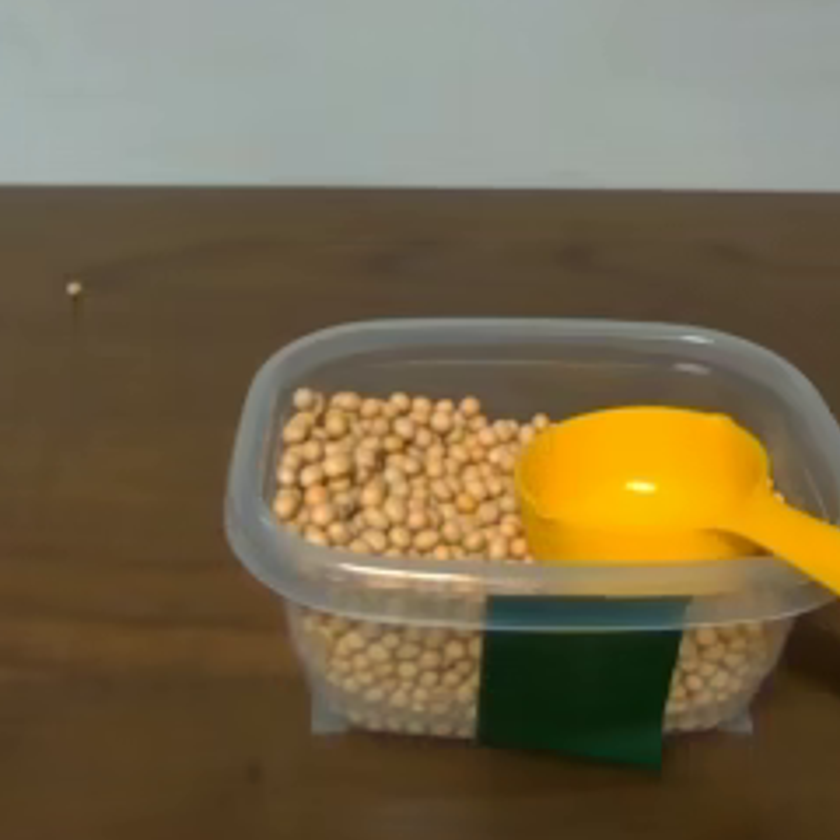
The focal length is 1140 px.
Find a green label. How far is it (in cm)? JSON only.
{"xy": [572, 691], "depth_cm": 27.8}
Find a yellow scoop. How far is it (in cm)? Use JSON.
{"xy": [642, 477], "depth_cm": 29.8}
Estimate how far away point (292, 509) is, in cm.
28.4
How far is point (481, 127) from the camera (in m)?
0.60
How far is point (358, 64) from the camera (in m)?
0.58
